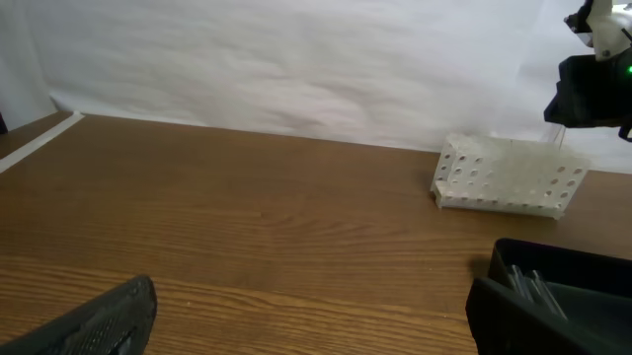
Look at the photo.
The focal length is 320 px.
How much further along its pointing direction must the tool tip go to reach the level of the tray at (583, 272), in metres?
0.20 metres.
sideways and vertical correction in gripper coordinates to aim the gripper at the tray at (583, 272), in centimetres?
27 centimetres to the right and 16 centimetres down.
